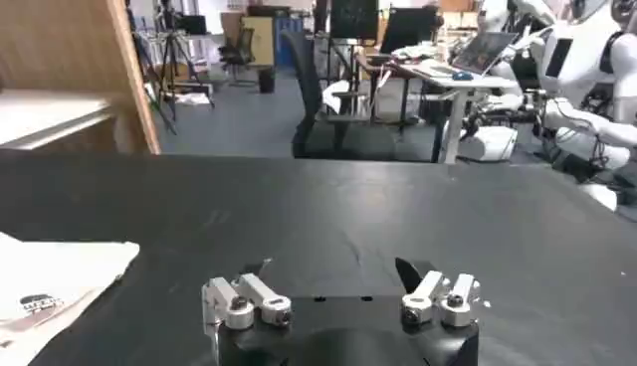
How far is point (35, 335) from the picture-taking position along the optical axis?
10.40 inches

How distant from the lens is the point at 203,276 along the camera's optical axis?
0.34 meters

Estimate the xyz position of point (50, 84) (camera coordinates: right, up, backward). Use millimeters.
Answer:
(-1127, 429, -1334)

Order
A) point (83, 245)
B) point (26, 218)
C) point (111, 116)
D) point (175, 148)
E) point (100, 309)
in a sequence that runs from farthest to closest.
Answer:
point (175, 148)
point (111, 116)
point (26, 218)
point (83, 245)
point (100, 309)

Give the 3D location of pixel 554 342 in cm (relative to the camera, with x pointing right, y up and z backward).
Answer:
(19.6, -13.0, -26.8)

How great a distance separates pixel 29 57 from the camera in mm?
1289

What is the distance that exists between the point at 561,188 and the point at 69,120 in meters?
1.21

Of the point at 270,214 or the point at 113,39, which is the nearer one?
the point at 270,214

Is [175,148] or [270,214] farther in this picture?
[175,148]

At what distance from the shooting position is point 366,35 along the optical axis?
2.19m

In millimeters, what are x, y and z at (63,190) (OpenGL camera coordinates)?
(-406, -5, -504)

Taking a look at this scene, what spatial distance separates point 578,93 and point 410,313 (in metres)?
1.90

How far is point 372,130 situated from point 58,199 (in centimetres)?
158.5

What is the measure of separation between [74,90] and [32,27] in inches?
9.69

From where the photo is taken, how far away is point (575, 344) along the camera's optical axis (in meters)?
0.27

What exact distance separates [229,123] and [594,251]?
12.291 ft

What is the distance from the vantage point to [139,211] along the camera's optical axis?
17.74 inches

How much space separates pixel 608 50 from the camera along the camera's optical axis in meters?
1.37

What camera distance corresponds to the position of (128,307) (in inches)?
11.74

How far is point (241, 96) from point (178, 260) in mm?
4996

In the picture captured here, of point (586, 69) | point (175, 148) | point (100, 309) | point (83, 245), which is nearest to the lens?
point (100, 309)

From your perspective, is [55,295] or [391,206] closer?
[55,295]

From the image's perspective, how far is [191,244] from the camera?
0.39m
